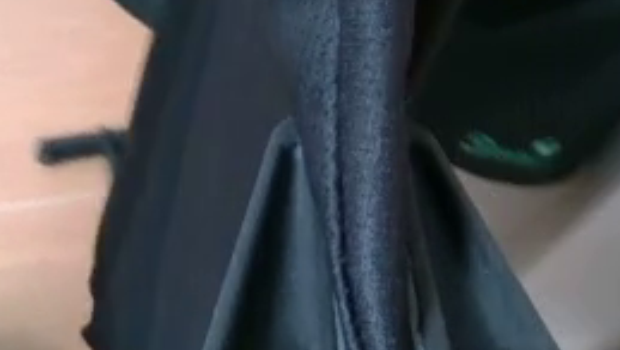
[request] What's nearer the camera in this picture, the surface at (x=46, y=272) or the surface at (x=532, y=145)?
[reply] The surface at (x=532, y=145).
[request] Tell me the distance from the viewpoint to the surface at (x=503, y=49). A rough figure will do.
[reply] 65 centimeters.
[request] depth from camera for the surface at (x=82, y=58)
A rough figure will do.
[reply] 135 centimeters.
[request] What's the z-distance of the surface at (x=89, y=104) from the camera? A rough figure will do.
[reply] 131 centimeters.
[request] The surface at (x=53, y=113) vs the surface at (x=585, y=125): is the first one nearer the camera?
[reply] Nope.
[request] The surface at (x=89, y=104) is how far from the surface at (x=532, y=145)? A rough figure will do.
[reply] 83 centimeters.
